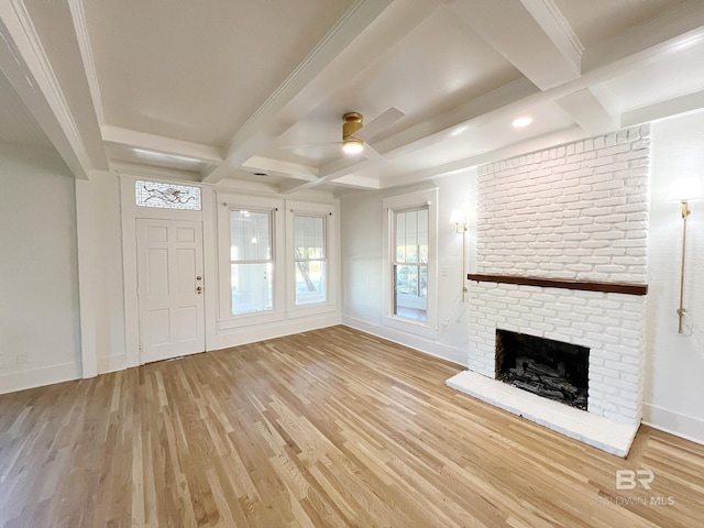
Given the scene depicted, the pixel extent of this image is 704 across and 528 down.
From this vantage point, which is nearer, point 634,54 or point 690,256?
point 634,54

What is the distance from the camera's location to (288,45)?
1622 millimetres

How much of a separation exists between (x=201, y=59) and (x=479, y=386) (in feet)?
12.2

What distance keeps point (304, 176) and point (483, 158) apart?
2246mm

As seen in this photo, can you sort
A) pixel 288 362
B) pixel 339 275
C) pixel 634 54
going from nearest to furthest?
pixel 634 54 → pixel 288 362 → pixel 339 275

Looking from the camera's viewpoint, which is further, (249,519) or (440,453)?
(440,453)

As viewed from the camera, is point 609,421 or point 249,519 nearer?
point 249,519

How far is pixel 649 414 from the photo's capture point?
2.51 meters

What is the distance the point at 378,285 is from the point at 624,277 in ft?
10.7

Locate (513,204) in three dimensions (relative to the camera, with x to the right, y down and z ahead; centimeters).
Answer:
(180, -67, 325)

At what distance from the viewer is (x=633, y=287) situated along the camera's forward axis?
241 cm

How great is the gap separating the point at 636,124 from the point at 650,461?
8.51 feet

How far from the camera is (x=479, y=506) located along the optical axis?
5.71 ft

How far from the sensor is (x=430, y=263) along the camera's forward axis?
425cm

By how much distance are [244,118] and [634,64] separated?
262cm

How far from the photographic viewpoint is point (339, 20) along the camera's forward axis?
1.40 meters

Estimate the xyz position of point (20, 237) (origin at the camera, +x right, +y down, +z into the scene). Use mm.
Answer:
(-3662, -298, 3209)

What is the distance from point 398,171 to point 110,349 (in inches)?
178

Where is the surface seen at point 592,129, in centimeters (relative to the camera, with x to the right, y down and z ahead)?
(205, -115, 248)

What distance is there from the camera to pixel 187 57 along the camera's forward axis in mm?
1728

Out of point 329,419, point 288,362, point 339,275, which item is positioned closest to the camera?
point 329,419

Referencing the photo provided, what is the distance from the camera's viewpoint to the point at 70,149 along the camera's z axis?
2506 millimetres

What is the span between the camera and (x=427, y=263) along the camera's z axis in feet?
14.4
